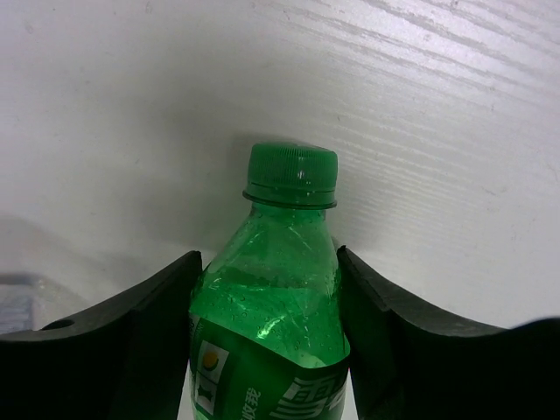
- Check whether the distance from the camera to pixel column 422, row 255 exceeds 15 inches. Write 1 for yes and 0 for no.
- 0
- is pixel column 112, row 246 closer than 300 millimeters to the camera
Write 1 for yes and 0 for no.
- 1
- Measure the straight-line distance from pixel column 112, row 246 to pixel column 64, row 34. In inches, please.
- 3.5 inches.
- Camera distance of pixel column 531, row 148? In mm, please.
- 131 millimeters.
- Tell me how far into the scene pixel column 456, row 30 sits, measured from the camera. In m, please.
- 0.118 meters.
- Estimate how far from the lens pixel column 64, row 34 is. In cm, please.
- 12.6 centimeters.
